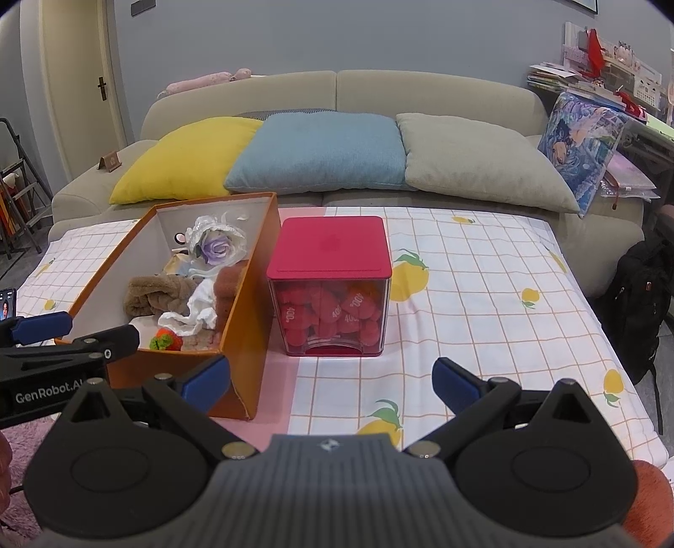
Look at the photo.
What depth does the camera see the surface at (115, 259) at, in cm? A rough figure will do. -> 35cm
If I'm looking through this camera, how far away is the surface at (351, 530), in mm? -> 36mm
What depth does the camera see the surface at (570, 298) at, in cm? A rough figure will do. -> 40cm
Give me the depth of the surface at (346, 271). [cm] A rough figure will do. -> 29cm
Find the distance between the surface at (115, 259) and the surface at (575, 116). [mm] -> 1132mm
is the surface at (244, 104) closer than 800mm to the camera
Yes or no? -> No
